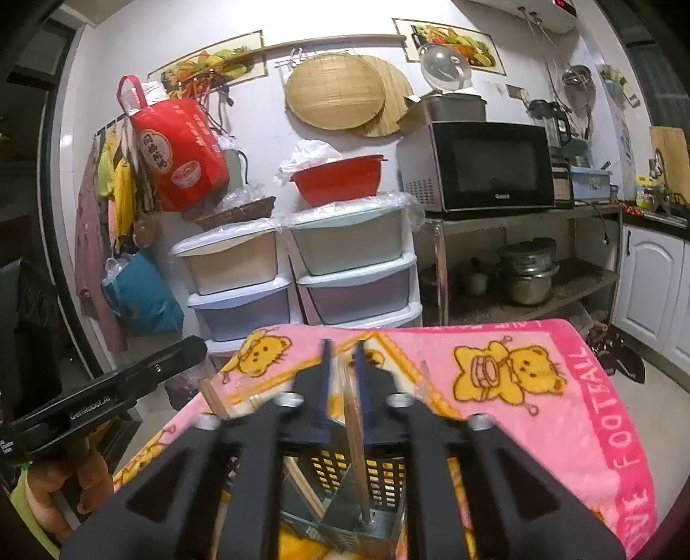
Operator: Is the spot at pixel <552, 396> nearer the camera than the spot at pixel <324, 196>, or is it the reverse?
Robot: the spot at pixel <552, 396>
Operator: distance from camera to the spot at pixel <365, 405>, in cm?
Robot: 8.0 cm
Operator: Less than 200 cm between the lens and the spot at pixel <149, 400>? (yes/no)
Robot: yes
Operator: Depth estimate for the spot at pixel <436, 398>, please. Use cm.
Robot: 38.0 cm
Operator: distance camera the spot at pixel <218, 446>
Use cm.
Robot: 6.1 cm
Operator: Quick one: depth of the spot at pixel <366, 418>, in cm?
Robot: 7.4 cm
